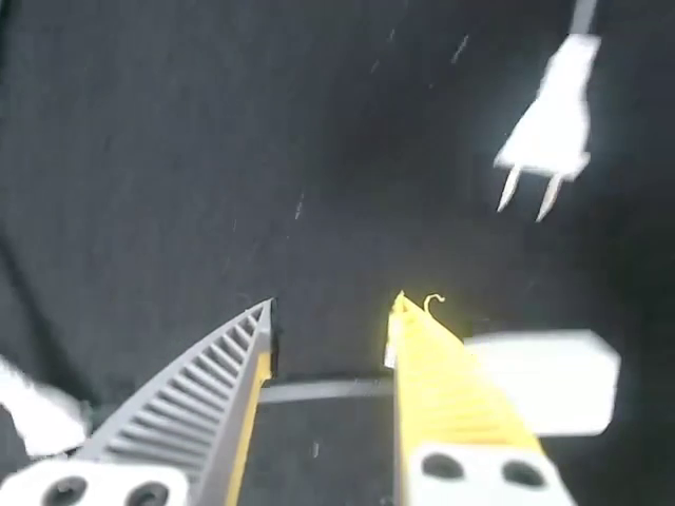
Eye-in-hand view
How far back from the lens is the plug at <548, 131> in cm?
15.5

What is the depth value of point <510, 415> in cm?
8.4

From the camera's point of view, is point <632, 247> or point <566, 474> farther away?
point <566, 474>

